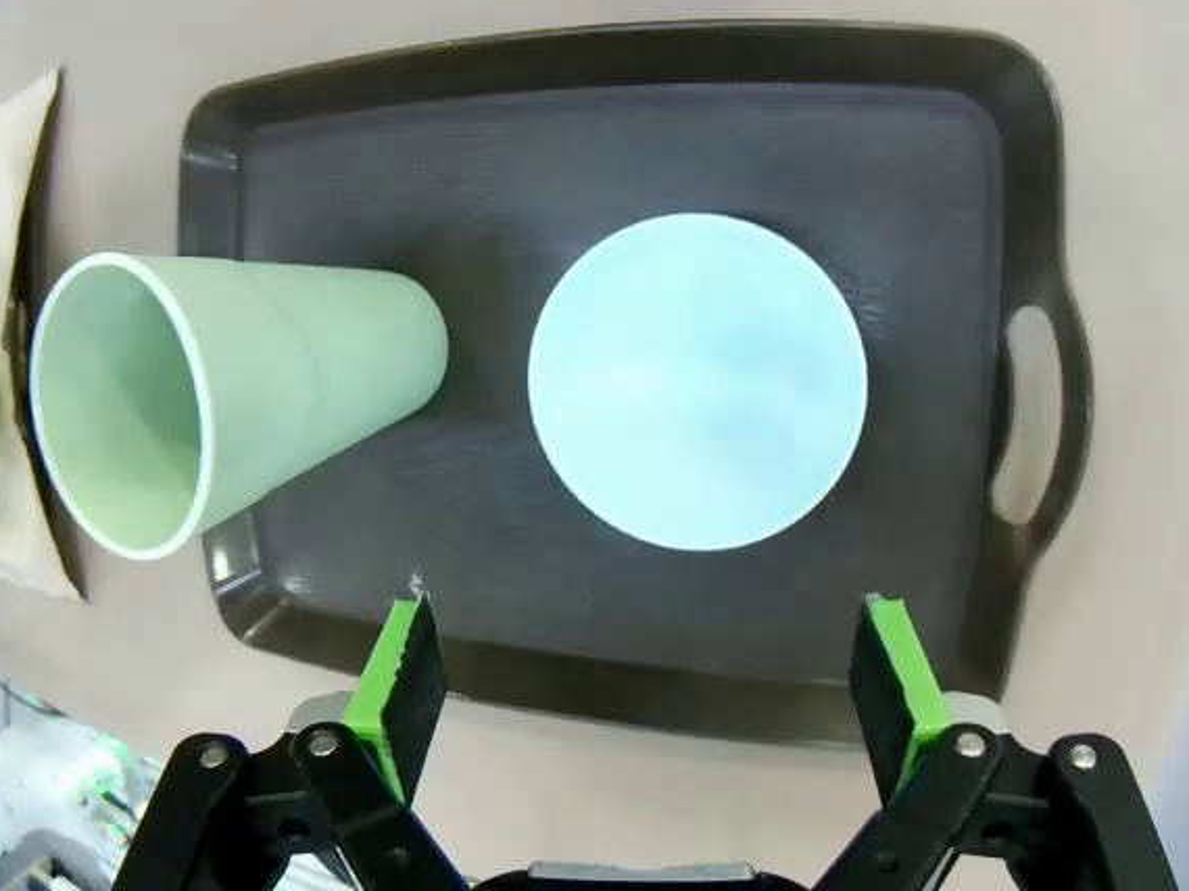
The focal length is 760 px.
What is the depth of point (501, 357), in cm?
31.7
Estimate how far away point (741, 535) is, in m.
0.251
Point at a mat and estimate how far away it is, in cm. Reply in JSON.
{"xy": [11, 305], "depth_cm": 36.2}
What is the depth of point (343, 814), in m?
0.080
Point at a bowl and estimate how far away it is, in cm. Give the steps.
Pixel: (697, 380)
Edge pixels: (577, 261), (817, 501)
Span in pixels = √((817 − 577)² + (501 − 261)²) = 339 px
True span ≈ 11.2 cm
Distance = focal length × true span ÷ span in pixels = 760 × 11.2 ÷ 339 = 25.1 cm
